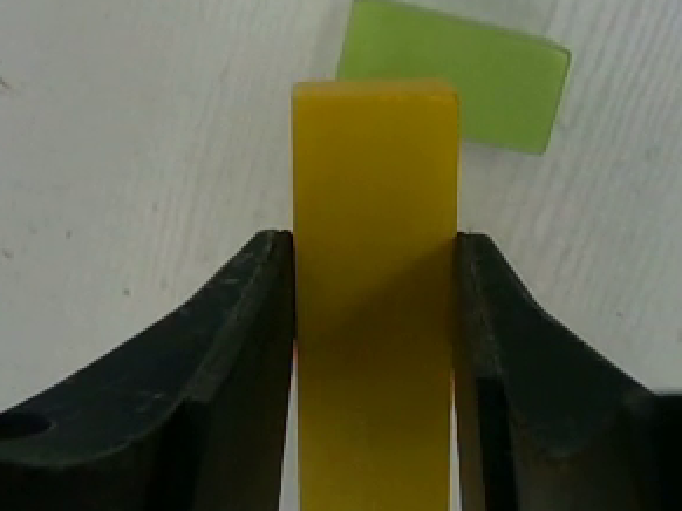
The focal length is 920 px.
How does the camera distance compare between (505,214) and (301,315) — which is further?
(505,214)

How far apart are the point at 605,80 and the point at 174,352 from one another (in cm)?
16.6

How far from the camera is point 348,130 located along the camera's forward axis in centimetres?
13.4

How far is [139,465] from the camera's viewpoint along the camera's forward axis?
64mm

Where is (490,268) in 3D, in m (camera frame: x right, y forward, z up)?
(0.021, 0.126, -0.002)

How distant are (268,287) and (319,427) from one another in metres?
0.035

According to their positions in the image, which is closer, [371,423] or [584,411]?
[584,411]

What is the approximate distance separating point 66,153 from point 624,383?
17.8 centimetres

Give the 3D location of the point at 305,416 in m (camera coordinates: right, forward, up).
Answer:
(-0.005, 0.147, -0.025)

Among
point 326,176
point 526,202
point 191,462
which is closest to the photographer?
point 191,462

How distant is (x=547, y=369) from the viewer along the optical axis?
9.0cm

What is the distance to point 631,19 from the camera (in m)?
0.225

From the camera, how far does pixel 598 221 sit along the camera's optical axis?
0.786ft

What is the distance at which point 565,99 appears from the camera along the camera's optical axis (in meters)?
0.231

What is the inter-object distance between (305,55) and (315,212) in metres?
0.102

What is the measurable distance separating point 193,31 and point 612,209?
4.65 inches

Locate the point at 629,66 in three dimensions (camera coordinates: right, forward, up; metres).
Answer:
(0.075, 0.228, 0.049)

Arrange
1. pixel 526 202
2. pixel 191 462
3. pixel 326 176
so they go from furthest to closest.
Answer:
pixel 526 202, pixel 326 176, pixel 191 462

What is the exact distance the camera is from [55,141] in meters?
0.230

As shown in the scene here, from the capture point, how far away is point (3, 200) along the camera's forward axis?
235 millimetres

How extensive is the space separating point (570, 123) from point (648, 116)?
21mm

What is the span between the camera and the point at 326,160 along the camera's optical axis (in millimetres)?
135

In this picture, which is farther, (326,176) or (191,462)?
(326,176)
